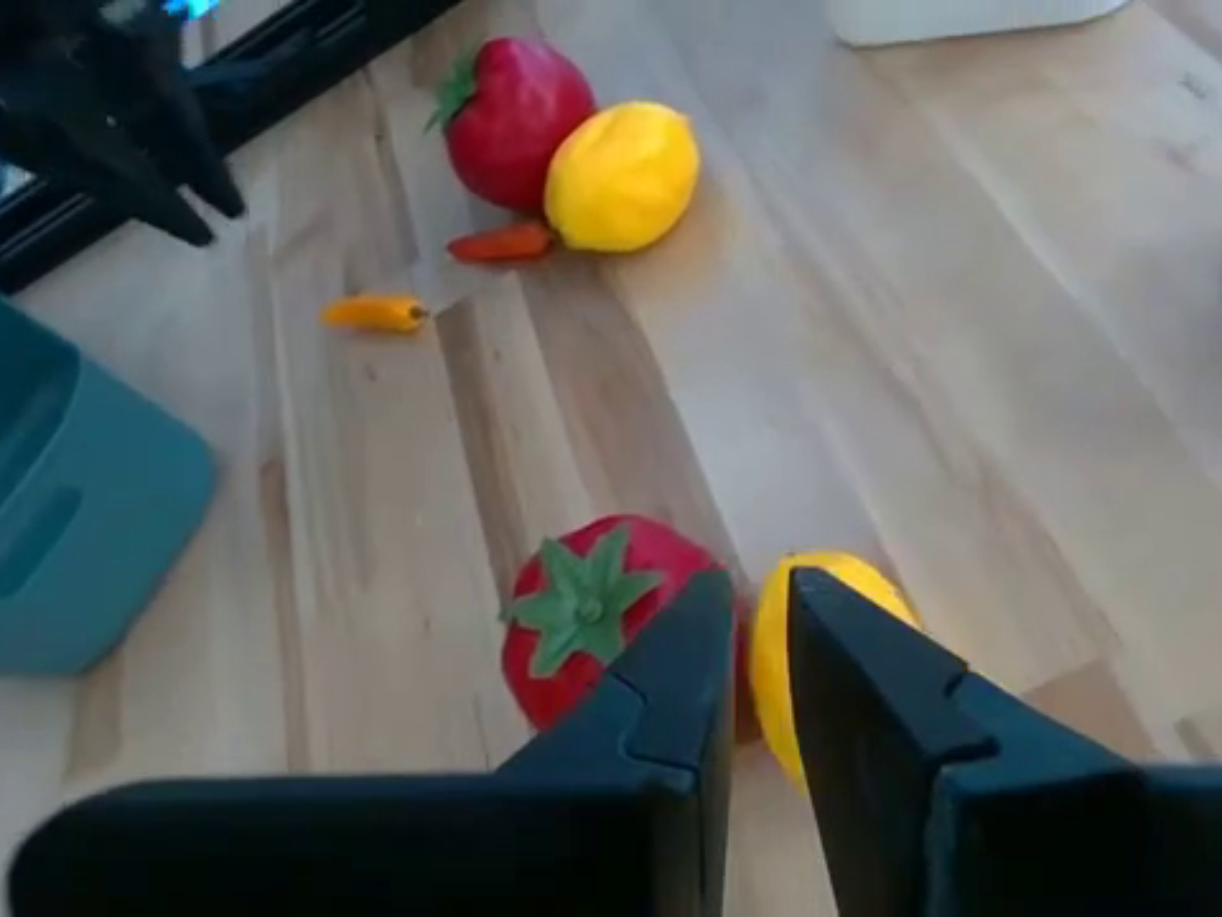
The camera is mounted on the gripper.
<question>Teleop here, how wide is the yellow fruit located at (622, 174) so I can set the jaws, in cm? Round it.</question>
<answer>6</answer>
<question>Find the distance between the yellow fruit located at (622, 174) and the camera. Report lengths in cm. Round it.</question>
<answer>31</answer>
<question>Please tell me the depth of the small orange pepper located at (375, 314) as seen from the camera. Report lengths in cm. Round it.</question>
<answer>38</answer>
